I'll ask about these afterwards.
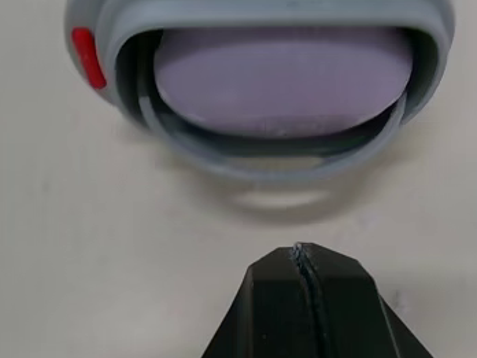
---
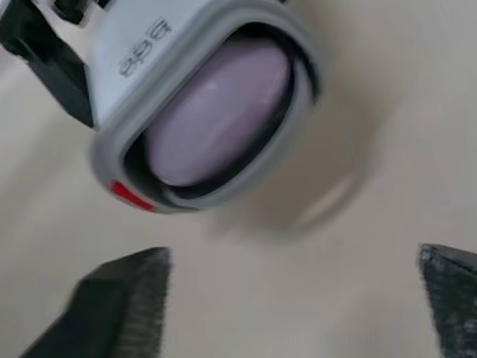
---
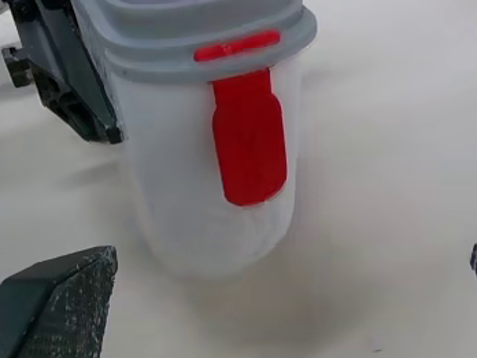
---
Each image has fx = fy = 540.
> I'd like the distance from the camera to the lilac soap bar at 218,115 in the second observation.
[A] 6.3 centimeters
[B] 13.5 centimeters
[B]
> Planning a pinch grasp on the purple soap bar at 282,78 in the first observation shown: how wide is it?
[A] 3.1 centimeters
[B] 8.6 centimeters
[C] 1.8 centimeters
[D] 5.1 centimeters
[C]
